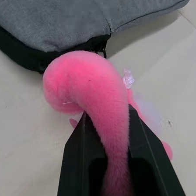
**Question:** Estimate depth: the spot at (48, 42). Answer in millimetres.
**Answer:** ~135 millimetres

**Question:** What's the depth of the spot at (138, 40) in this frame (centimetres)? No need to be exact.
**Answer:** ~23 centimetres

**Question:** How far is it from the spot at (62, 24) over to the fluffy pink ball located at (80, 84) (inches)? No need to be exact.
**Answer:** ~4 inches

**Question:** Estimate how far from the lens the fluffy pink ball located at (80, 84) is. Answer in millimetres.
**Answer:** ~70 millimetres

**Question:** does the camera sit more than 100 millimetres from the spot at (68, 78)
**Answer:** no

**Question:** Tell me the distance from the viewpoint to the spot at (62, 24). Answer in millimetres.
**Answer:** ~144 millimetres

